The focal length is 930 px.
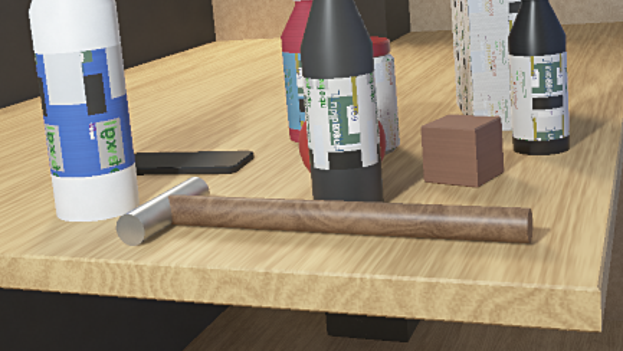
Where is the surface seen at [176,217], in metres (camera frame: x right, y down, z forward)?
(-0.112, 0.035, 0.765)

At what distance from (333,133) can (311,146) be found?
28mm

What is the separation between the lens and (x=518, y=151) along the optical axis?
3.024ft

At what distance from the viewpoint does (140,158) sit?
99.7 centimetres

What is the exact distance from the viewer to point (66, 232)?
0.785 m

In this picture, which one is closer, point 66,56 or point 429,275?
point 429,275

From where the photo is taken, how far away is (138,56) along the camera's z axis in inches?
73.58

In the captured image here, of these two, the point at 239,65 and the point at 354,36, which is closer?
the point at 354,36

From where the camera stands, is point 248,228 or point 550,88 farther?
point 550,88

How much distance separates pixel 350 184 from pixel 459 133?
119 mm

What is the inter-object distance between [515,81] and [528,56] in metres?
0.029

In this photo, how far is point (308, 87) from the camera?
0.752 meters

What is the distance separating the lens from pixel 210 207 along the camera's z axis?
0.752m

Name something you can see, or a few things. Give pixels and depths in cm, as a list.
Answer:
- hammer (323, 216): 71.5 cm
- bottle (79, 69): 77.8 cm

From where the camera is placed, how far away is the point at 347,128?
2.451 feet

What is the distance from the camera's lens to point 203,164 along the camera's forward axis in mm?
948

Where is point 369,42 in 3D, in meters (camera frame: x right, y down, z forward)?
(0.047, -0.108, 0.747)

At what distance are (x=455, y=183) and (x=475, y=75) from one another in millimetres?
219
